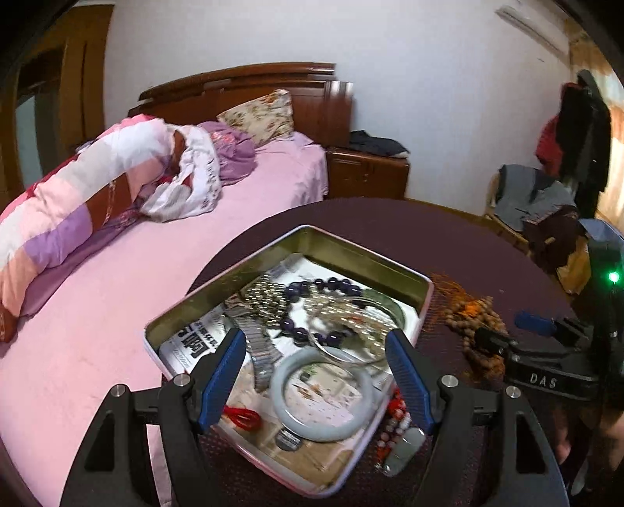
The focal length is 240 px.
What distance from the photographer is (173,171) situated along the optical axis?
2.288 feet

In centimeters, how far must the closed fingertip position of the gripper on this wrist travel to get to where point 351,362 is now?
5.8

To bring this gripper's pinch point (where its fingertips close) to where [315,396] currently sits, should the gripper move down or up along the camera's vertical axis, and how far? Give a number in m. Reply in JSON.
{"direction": "down", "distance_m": 0.058}

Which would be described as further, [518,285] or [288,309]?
[518,285]

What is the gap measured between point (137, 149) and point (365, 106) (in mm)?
1577

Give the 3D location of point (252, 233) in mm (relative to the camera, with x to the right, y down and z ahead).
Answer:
(-86, -51, 326)

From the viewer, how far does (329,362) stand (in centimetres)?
18.2

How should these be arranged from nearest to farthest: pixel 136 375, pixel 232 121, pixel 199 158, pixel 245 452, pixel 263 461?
pixel 245 452 < pixel 263 461 < pixel 136 375 < pixel 199 158 < pixel 232 121

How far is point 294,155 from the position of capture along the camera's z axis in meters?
1.225

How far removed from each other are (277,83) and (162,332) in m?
1.742

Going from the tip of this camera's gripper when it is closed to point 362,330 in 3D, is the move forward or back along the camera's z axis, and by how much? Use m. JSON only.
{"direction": "forward", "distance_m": 0.043}

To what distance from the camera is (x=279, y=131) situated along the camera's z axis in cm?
124.1

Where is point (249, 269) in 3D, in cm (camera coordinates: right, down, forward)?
(-5.8, 0.0, 21.4)

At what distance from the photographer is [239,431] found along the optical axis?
4.99 inches

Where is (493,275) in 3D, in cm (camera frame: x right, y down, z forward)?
(27.8, 1.0, 29.6)

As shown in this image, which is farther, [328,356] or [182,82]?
[182,82]

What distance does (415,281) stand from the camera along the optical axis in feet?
0.716

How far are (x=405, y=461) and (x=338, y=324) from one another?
4.88 inches

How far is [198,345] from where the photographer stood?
17.0cm

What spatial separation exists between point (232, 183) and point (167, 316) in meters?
0.850

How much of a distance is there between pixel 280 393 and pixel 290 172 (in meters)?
1.013

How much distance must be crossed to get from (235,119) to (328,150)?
64.4 cm

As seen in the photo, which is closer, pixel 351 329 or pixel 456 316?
pixel 351 329

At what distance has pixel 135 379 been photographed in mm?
269

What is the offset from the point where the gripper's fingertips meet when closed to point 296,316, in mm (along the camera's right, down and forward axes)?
(-16, 8, 87)

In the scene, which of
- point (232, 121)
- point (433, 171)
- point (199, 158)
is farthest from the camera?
point (433, 171)

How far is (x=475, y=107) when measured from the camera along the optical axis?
1243 mm
